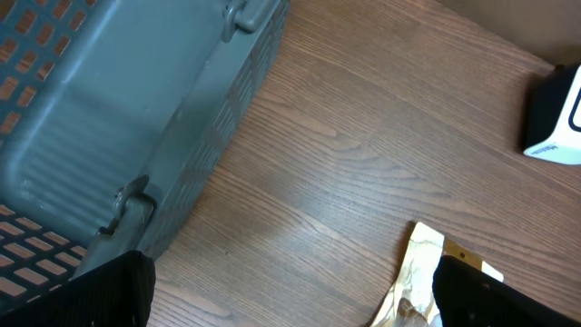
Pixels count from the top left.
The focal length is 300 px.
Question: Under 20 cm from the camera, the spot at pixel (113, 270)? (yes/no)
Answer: yes

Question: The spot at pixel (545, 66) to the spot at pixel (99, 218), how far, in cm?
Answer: 67 cm

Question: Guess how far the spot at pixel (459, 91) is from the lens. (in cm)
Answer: 44 cm

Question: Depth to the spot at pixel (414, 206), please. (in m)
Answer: 0.42 m

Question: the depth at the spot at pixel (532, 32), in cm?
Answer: 42 cm

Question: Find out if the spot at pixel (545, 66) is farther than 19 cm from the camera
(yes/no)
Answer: yes

